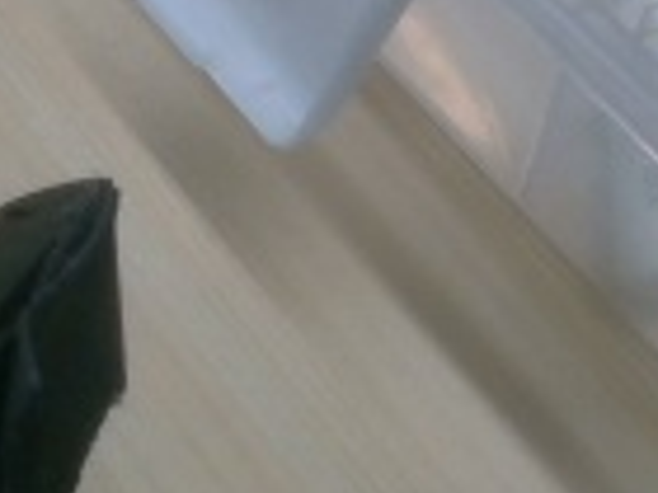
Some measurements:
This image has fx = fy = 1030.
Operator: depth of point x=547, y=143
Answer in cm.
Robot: 23.7
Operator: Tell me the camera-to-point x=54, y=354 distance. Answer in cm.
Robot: 8.3
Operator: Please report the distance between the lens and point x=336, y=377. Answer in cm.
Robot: 22.8
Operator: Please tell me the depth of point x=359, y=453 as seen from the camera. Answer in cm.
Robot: 22.4
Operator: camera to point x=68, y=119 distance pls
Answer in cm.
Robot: 24.8
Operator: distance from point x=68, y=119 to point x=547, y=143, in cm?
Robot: 11.5
